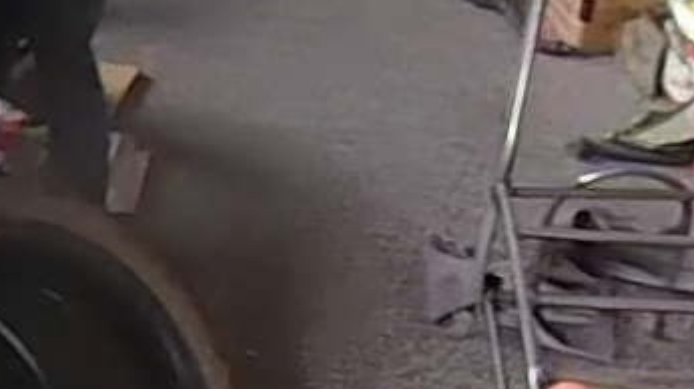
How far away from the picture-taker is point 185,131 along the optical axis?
141.0 centimetres

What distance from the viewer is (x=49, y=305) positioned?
0.917 metres

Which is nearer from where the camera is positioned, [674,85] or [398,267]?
[398,267]

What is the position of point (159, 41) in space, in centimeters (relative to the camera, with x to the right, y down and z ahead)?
(-25.4, -20.7, 151.8)

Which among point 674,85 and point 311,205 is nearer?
point 311,205

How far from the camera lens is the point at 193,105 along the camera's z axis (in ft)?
4.787

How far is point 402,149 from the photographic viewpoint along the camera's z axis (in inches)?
56.64

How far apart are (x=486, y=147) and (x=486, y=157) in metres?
0.022

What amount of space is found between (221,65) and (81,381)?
2.369ft

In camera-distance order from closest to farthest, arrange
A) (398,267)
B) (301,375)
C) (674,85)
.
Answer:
(301,375)
(398,267)
(674,85)

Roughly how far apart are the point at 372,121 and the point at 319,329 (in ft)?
1.347

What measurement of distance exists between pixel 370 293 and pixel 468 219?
0.629 ft

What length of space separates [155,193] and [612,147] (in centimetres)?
57.6

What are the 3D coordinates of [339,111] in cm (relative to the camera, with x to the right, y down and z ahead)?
(-1.0, -10.9, 149.0)

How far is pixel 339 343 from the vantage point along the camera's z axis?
44.39 inches

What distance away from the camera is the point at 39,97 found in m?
1.269

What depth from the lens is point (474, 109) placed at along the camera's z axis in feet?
4.955

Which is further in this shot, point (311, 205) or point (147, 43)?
point (147, 43)

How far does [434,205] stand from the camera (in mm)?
1358

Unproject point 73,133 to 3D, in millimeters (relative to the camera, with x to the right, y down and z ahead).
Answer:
(-324, -72, 1312)

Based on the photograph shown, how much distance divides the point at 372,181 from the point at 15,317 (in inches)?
22.66

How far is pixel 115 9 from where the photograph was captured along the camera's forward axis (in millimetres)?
1628

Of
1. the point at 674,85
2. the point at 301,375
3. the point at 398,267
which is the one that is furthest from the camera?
the point at 674,85
